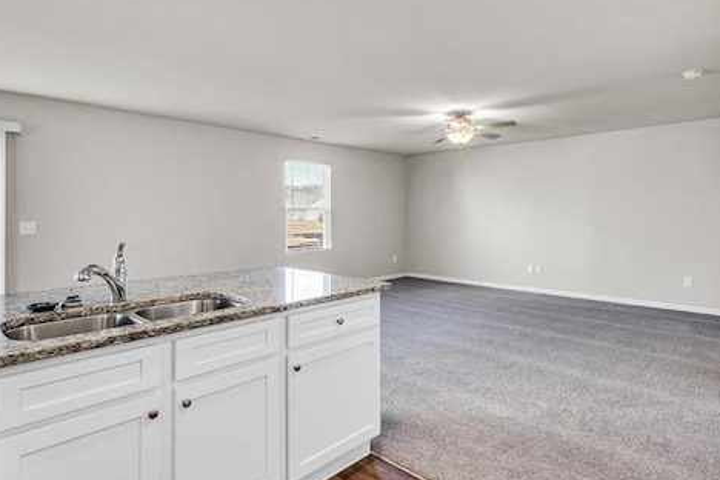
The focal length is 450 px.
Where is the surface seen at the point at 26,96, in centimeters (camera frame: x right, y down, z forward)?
(-320, -140, 446)

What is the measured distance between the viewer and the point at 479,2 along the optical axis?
7.61 feet

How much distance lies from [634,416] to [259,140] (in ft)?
17.8

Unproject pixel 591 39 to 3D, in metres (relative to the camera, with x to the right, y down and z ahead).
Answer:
(1.51, -1.31, 2.77)

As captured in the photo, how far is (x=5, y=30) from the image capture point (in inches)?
111

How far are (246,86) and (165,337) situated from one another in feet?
9.70

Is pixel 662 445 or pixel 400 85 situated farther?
pixel 400 85

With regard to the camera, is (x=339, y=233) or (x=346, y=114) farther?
(x=339, y=233)

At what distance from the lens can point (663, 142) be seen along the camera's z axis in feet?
18.1

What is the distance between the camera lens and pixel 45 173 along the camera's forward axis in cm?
460

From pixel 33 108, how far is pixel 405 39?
3.84 meters

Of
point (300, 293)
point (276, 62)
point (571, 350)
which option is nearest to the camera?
point (300, 293)

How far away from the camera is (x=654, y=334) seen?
453 cm

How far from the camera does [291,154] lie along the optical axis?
6783 millimetres

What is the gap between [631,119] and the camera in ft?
16.9

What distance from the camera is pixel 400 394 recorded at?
3.21 m

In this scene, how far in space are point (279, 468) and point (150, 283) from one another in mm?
1311

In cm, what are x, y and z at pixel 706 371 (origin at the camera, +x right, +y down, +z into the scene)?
(281, 106, 349)

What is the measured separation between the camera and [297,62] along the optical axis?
3339mm

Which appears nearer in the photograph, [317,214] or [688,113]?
[688,113]

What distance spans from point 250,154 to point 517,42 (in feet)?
14.1

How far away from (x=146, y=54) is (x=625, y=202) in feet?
19.2

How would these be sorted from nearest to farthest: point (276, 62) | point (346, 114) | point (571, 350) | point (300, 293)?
point (300, 293), point (276, 62), point (571, 350), point (346, 114)
